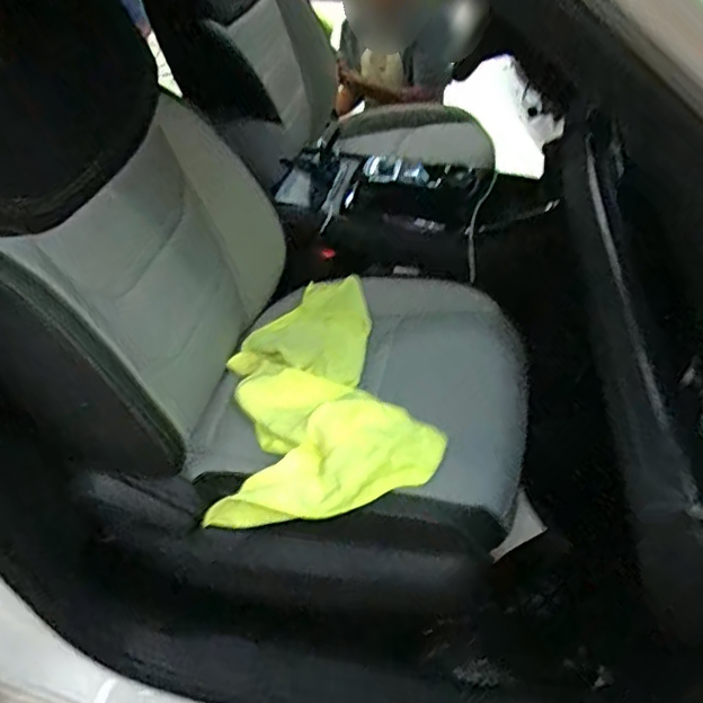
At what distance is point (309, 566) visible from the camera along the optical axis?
0.946 metres

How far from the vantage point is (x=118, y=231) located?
2.858 ft

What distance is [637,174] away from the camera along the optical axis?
0.902 meters

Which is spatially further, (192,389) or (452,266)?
(452,266)

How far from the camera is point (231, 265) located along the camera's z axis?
1.091m

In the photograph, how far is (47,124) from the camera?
24.52 inches

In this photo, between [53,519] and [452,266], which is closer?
[53,519]

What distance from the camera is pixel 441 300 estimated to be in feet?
3.767

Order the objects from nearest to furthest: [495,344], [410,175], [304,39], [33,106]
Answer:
[33,106] < [495,344] < [410,175] < [304,39]

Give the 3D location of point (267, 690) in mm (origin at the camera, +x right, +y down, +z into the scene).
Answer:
(-125, 503, 979)

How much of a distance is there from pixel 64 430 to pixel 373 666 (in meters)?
0.565

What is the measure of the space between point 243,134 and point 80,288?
0.792 meters

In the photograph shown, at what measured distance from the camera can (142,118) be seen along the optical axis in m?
0.824

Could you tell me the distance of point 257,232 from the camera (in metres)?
1.086

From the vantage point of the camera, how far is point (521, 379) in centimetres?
111.3

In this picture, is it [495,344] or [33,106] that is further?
[495,344]

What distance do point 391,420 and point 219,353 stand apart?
0.348 m

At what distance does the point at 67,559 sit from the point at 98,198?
1.632ft

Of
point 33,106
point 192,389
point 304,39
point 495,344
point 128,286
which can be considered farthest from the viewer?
point 304,39

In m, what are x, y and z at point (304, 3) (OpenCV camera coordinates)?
(-0.109, -0.809, 1.534)

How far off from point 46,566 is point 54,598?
5.0cm

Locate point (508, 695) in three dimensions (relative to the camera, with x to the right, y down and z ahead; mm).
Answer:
(229, 501, 959)

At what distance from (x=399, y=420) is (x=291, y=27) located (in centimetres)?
110.1
